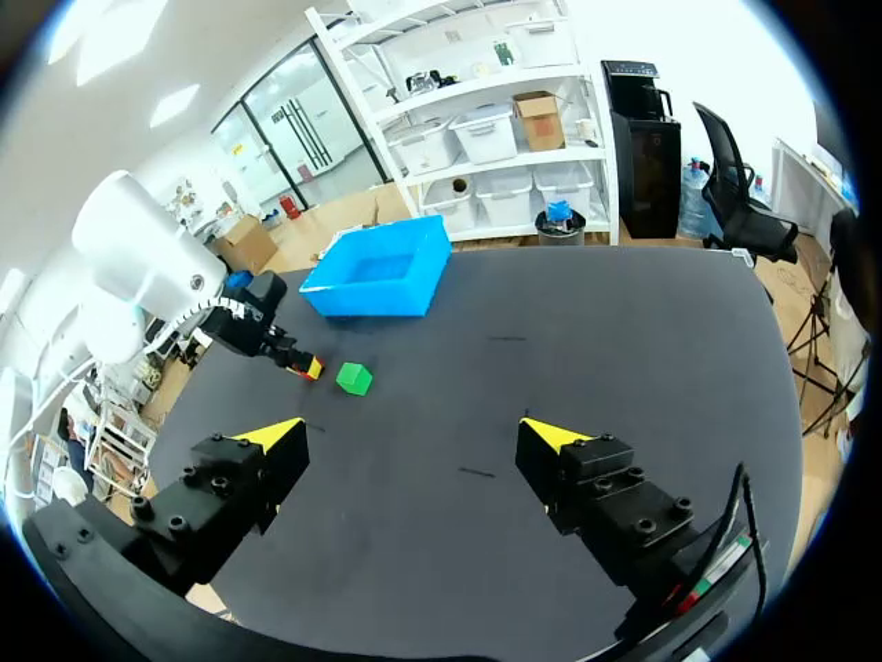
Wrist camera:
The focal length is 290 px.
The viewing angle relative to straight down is 45 deg.
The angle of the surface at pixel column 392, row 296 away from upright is 3 deg.
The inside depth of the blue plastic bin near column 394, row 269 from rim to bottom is 2.7 inches.
